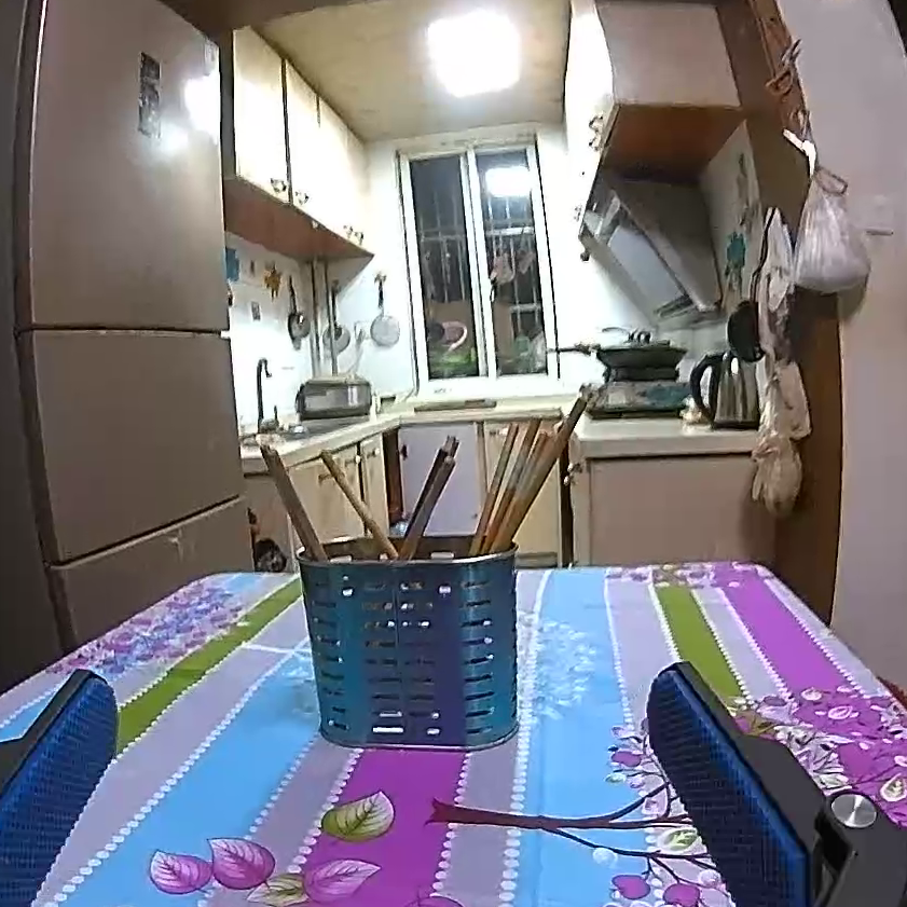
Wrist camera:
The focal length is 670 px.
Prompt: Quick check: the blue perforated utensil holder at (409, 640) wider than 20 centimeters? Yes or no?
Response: No

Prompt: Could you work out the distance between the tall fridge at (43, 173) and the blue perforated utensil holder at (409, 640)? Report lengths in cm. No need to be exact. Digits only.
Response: 87

